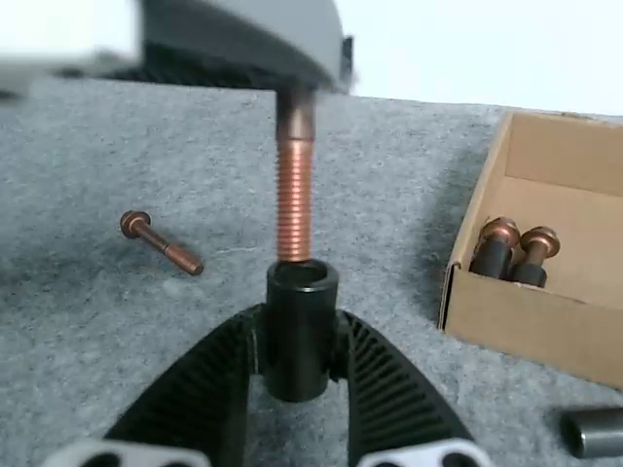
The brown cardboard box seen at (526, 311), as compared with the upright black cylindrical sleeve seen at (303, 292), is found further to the right in the image.
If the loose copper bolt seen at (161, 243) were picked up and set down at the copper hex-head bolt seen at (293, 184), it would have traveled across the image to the right.
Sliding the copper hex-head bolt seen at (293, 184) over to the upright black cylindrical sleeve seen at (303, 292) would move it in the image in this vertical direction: down.
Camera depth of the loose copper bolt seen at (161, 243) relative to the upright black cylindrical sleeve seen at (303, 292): farther.
